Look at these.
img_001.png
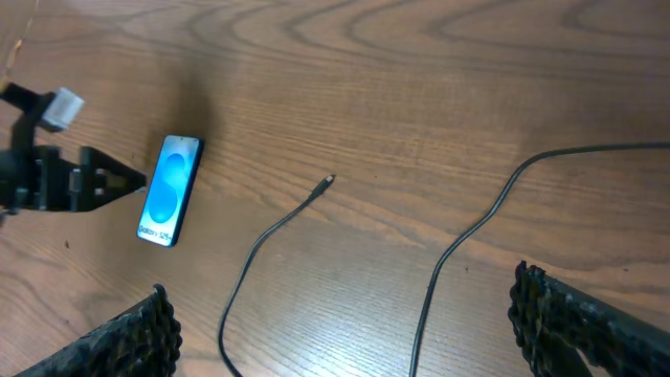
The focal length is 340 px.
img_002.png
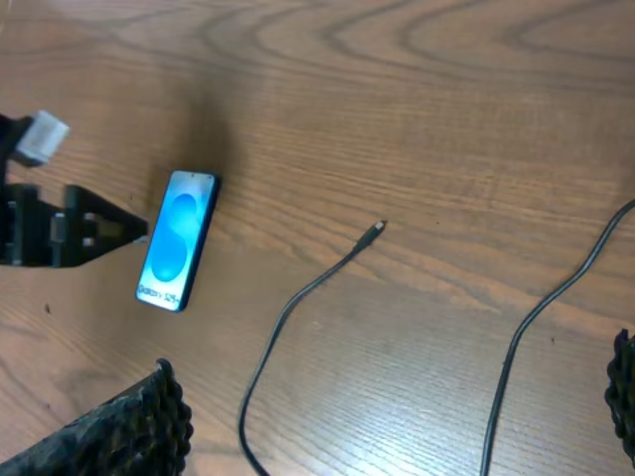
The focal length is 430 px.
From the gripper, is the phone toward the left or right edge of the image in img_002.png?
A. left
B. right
A.
